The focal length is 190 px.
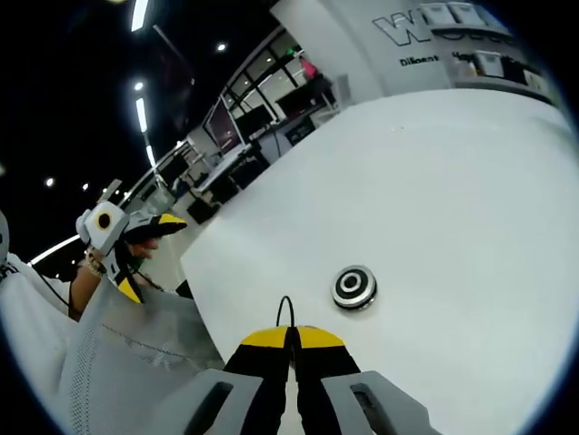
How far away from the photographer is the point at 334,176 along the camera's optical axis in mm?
376

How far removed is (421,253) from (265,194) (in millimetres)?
411

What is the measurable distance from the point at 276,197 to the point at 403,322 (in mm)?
377

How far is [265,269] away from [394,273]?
0.575 ft

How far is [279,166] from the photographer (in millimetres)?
649

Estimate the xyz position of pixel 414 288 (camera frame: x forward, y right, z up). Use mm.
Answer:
(136, 110, -60)

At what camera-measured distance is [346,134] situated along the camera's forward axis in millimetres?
559

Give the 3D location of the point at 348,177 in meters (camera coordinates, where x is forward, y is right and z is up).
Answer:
(0.344, 0.110, 0.077)

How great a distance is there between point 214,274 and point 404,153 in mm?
431

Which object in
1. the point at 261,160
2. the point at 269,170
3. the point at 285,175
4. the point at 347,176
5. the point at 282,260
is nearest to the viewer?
the point at 282,260

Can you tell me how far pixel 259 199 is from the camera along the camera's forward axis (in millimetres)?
500

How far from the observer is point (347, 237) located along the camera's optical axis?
0.230 meters

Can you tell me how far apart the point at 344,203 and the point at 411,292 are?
0.177 meters

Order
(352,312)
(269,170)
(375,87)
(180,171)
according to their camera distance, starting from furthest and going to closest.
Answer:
(180,171) → (375,87) → (269,170) → (352,312)

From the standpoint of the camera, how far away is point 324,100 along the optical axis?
216.5 cm

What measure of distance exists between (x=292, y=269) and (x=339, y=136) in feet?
1.661

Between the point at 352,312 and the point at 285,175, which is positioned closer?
the point at 352,312

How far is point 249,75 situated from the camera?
132.97 inches

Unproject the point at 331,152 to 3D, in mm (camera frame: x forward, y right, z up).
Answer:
(495, 113, 178)

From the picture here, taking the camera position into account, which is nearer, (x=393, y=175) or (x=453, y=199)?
(x=453, y=199)

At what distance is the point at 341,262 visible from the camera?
207mm

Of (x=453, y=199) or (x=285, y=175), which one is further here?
(x=285, y=175)

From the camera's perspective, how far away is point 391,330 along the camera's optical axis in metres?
0.120
